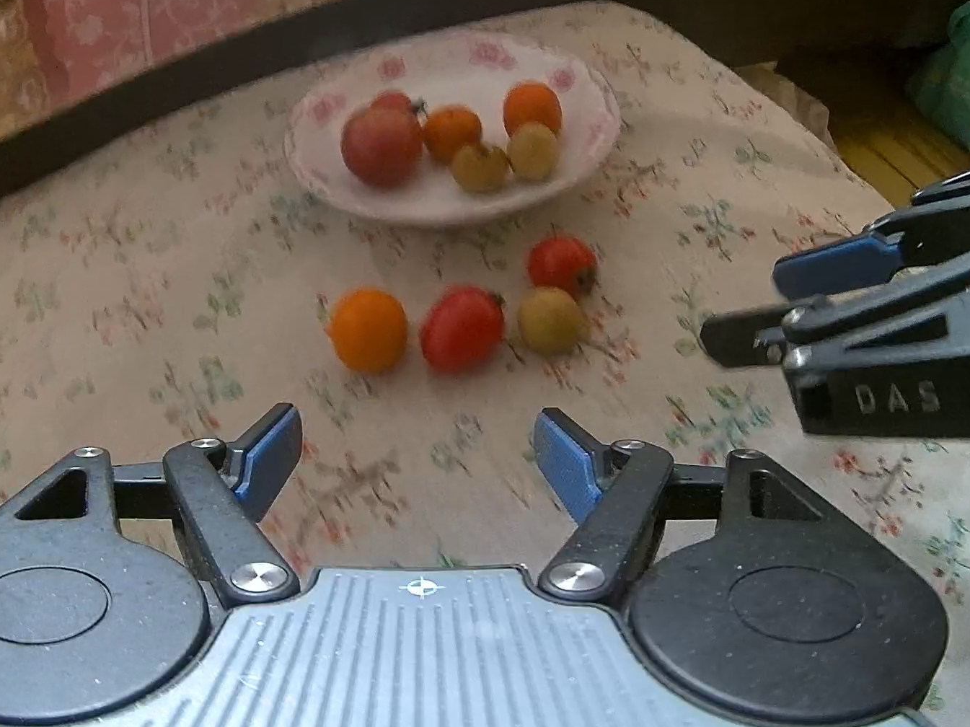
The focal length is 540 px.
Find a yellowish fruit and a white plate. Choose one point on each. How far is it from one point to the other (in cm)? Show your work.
Yellowish fruit: at (551, 318), depth ≈ 20.4 cm
White plate: at (596, 113), depth ≈ 26.9 cm
Gap in the image plane ≈ 11.5 cm
Depth gap = 26.9 - 20.4 = 6.5 cm
Total distance = √(gap in the image plane² + depth gap²) = √(11.5² + 6.5²) = 13.2 cm
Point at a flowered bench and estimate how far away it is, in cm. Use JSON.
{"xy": [84, 267], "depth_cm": 28.4}
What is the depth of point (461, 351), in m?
0.20
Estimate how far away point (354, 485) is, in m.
0.19
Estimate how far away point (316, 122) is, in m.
0.30
